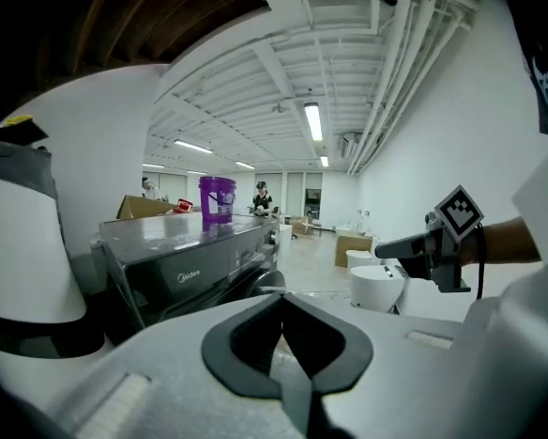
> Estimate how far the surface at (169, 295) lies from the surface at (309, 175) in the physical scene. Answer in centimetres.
512.4 centimetres
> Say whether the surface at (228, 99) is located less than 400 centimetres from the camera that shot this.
yes
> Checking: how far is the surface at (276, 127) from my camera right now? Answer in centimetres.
283.5 centimetres
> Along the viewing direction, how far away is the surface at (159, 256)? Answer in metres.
0.180 metres
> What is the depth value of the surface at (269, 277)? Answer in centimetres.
44.3 centimetres
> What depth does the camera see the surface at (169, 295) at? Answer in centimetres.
18.7 centimetres
